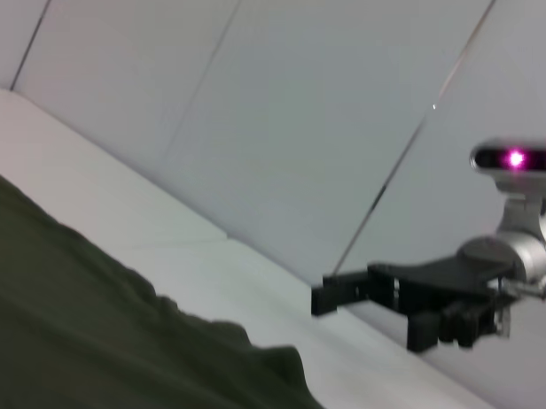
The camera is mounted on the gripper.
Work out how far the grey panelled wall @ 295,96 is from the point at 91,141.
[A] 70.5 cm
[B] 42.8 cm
B

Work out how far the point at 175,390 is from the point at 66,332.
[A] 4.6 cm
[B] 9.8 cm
B

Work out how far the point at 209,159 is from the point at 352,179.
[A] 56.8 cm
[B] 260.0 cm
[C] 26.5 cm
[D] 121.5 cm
C

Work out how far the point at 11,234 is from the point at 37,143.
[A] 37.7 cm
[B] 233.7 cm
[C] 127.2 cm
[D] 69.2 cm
A

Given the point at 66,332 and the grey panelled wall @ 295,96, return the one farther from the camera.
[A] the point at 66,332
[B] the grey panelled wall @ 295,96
B

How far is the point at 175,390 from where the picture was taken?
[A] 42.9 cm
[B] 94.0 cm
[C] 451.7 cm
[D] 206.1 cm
A

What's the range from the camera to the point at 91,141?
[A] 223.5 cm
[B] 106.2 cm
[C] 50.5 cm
B

